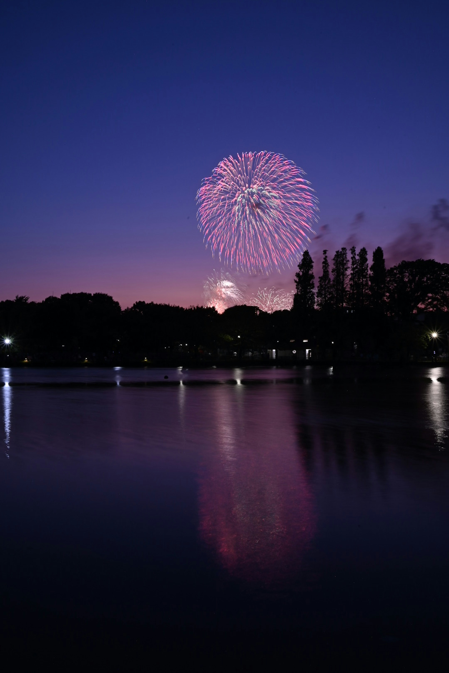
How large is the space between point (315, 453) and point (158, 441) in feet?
10.6

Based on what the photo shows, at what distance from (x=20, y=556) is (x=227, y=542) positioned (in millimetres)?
1786

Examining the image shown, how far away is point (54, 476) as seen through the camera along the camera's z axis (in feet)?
28.8

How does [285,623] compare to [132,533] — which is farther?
[132,533]

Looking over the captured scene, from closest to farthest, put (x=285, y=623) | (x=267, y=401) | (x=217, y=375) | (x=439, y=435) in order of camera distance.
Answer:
(x=285, y=623) < (x=439, y=435) < (x=267, y=401) < (x=217, y=375)

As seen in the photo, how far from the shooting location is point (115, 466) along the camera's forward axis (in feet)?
31.1

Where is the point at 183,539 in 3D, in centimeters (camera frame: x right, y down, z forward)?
(-38, 186, 570)

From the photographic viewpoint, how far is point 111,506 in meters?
7.03

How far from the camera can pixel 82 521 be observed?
20.9 ft

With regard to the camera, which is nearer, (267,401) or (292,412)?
(292,412)

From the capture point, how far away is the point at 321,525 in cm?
621

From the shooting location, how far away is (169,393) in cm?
2720

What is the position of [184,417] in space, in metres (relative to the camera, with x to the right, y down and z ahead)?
(-1.08, 2.17, 16.61)

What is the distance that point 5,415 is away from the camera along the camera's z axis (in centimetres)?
1738

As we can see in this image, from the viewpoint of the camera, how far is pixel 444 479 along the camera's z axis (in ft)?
27.9

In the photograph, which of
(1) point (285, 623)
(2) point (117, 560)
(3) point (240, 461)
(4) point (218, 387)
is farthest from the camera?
(4) point (218, 387)

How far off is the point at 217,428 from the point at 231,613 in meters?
10.3

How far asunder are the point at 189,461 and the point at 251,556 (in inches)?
191

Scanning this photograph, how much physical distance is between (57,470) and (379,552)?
17.8 ft

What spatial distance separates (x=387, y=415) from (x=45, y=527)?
12955mm

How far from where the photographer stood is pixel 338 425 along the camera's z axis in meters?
14.9

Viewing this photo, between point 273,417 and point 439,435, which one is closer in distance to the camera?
point 439,435

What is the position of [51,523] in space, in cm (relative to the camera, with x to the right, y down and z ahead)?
(-176, 190, 634)
